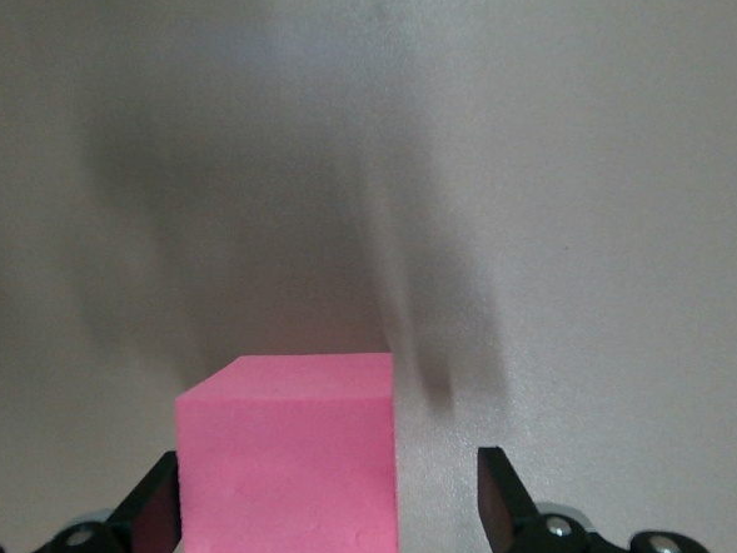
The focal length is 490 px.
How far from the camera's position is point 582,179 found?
17.9cm

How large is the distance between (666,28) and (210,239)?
0.186m

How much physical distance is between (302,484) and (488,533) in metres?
0.055

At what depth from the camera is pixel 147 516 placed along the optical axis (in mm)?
118

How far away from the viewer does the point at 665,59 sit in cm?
17.7

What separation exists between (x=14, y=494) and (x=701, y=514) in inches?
10.52

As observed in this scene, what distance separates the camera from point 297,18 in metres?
0.181

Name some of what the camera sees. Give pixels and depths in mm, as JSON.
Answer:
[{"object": "bright pink block", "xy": [287, 466], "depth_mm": 125}]

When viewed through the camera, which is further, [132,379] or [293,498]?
[132,379]

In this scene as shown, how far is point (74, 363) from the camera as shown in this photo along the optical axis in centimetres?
18.8

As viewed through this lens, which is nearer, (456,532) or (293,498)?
(293,498)

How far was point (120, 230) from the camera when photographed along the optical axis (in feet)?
0.609

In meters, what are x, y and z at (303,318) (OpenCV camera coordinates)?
(-0.025, 0.016, 0.184)

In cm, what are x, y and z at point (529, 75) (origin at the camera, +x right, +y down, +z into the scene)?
(6.0, -7.4, 17.9)

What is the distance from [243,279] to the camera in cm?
18.5

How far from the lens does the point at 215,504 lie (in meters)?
0.126

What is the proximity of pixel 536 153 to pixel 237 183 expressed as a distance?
0.113 metres
